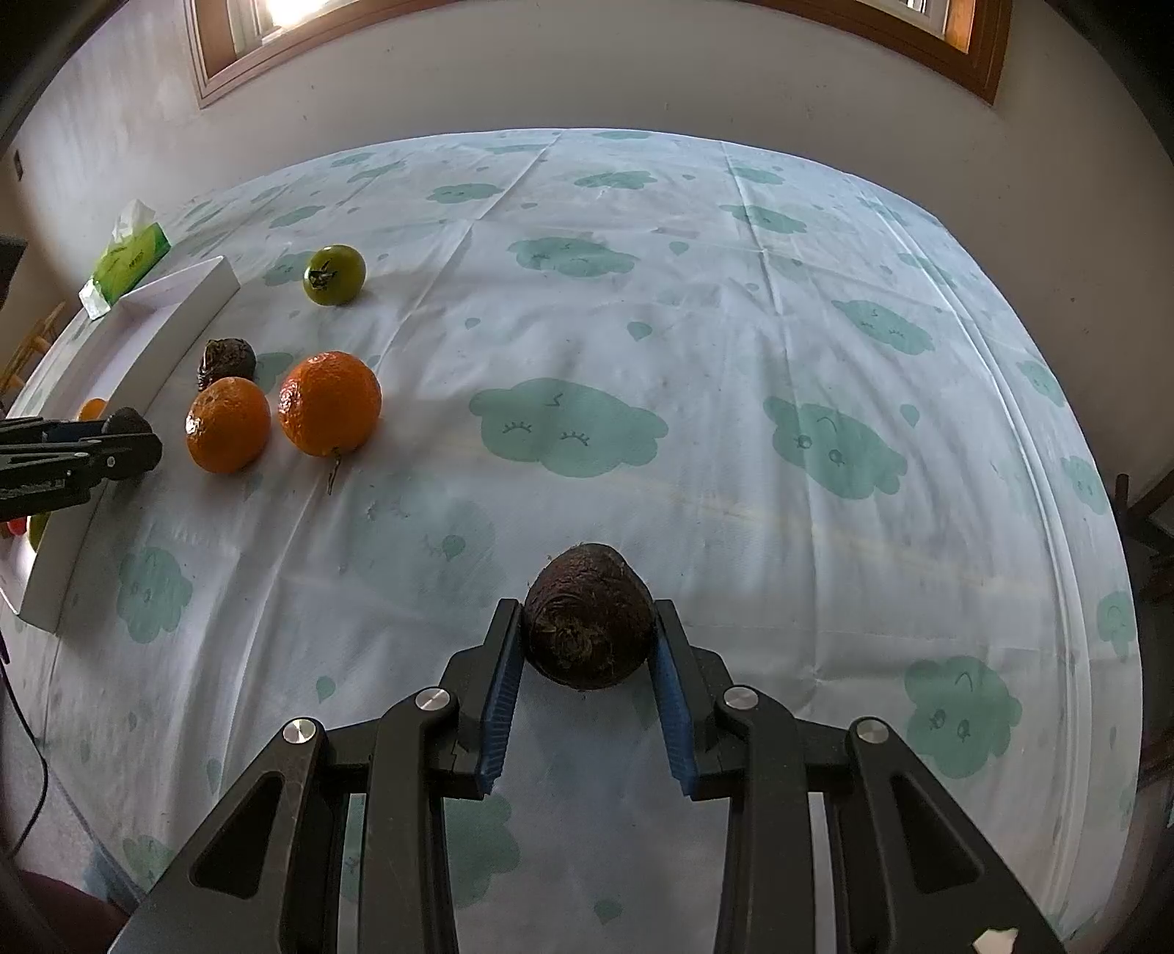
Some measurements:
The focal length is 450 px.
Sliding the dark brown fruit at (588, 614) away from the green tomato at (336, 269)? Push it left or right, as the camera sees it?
right
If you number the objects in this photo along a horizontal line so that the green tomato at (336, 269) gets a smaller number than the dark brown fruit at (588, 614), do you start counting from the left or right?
left
